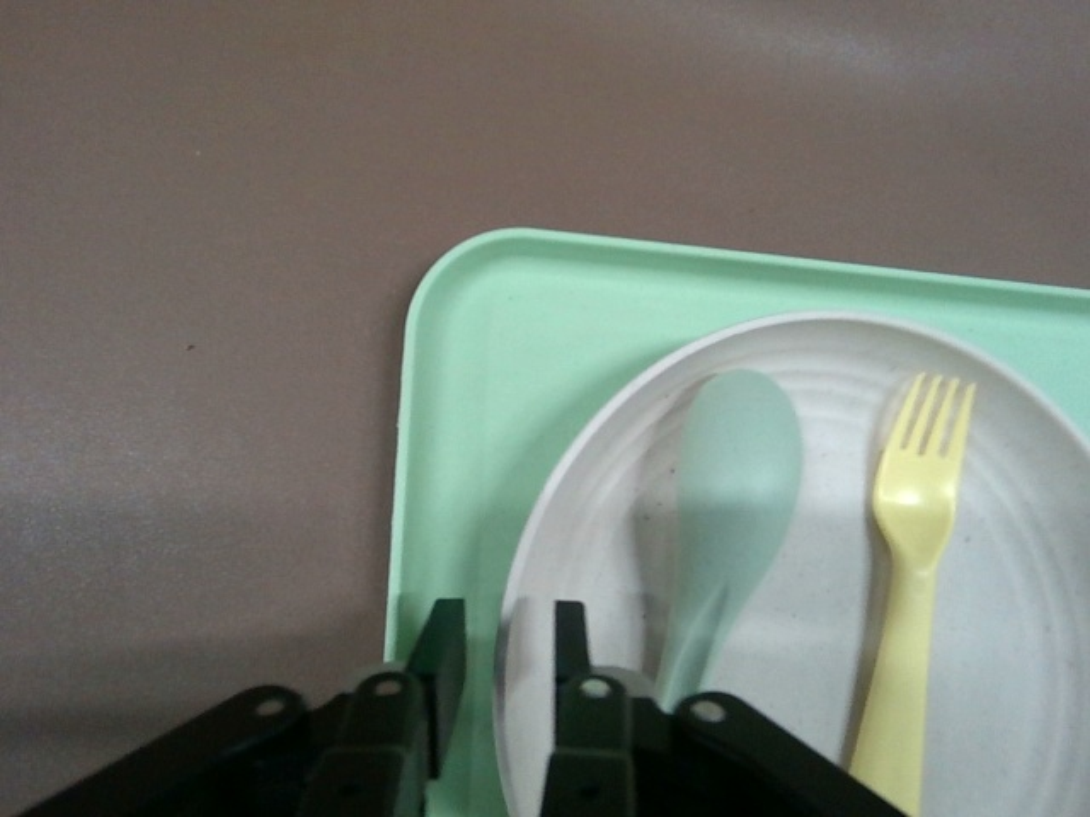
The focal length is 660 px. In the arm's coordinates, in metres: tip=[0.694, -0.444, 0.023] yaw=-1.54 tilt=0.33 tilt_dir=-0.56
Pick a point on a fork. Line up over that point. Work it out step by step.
Fork: at (917, 477)
Going straight down, the gripper lands at: (508, 665)
Error right in the picture ≈ 0.128 m
Error up in the picture ≈ 0.047 m
Picture right, in the arm's axes = (cos(yaw), sin(yaw)) = (cos(-1.54), sin(-1.54)) = (0.031, -1.000)
Picture up, in the arm's axes = (-sin(yaw), cos(yaw)) = (1.000, 0.031)
Move = error right × picture right + error up × picture up = 0.128 × (0.031, -1.000) + 0.047 × (1.000, 0.031) = (0.051, -0.127) m
New position = tip + move = (0.694, -0.444) + (0.051, -0.127) = (0.745, -0.571) m
Length of the move = √(0.051² + (-0.127)²) = 0.137 m
Lined up to begin with (within 0.02 m)? 0.137 ≥ 0.02, so no
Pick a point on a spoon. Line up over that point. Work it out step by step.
Spoon: at (740, 467)
Going straight down, the gripper lands at: (508, 665)
Error right in the picture ≈ 0.068 m
Error up in the picture ≈ 0.050 m
Picture right, in the arm's axes = (cos(yaw), sin(yaw)) = (cos(-1.54), sin(-1.54)) = (0.031, -1.000)
Picture up, in the arm's axes = (-sin(yaw), cos(yaw)) = (1.000, 0.031)
Move = error right × picture right + error up × picture up = 0.068 × (0.031, -1.000) + 0.050 × (1.000, 0.031) = (0.052, -0.066) m
New position = tip + move = (0.694, -0.444) + (0.052, -0.066) = (0.746, -0.510) m
Length of the move = √(0.052² + (-0.066)²) = 0.084 m
Lined up to begin with (within 0.02 m)? 0.084 ≥ 0.02, so no
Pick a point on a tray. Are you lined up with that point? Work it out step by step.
Tray: at (532, 322)
Going straight down, the gripper lands at: (508, 665)
Error right in the picture ≈ 0.009 m
Error up in the picture ≈ 0.095 m
Picture right, in the arm's axes = (cos(yaw), sin(yaw)) = (cos(-1.54), sin(-1.54)) = (0.031, -1.000)
Picture up, in the arm's axes = (-sin(yaw), cos(yaw)) = (1.000, 0.031)
Move = error right × picture right + error up × picture up = 0.009 × (0.031, -1.000) + 0.095 × (1.000, 0.031) = (0.095, -0.006) m
New position = tip + move = (0.694, -0.444) + (0.095, -0.006) = (0.789, -0.450) m
Length of the move = √(0.095² + (-0.006)²) = 0.095 m
Lined up (within 0.02 m)? 0.095 ≥ 0.02, so no
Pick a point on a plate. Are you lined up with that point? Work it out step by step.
Plate: at (1009, 702)
Going straight down, the gripper lands at: (508, 665)
Error right in the picture ≈ 0.156 m
Error up in the picture ≈ -0.021 m
Picture right, in the arm's axes = (cos(yaw), sin(yaw)) = (cos(-1.54), sin(-1.54)) = (0.031, -1.000)
Picture up, in the arm's axes = (-sin(yaw), cos(yaw)) = (1.000, 0.031)
Move = error right × picture right + error up × picture up = 0.156 × (0.031, -1.000) + (-0.021) × (1.000, 0.031) = (-0.016, -0.157) m
New position = tip + move = (0.694, -0.444) + (-0.016, -0.157) = (0.678, -0.601) m
Length of the move = √((-0.016)² + (-0.157)²) = 0.158 m
Lined up (within 0.02 m)? 0.158 ≥ 0.02, so no
